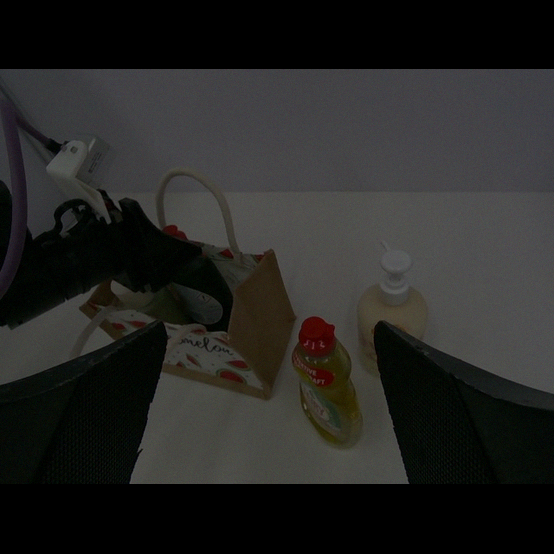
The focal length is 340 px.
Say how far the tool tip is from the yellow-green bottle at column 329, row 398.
19 cm
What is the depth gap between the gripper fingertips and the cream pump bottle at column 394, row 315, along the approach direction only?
12 cm
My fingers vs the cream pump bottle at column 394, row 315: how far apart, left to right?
13 cm right
